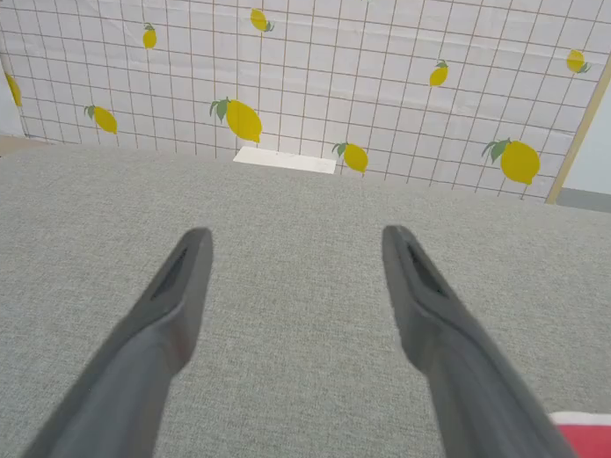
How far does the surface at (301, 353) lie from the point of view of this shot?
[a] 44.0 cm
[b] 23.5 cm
b

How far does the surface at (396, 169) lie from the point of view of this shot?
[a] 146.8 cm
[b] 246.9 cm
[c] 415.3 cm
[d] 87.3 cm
d

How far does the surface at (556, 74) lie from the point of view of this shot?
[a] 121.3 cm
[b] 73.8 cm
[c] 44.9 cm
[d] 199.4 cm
b

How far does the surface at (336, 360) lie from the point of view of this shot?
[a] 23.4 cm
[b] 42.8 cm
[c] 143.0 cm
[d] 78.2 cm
a

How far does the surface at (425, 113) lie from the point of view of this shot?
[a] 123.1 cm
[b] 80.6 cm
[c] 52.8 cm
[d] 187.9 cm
b

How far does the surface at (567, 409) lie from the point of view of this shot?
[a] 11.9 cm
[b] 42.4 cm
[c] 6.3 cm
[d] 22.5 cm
d

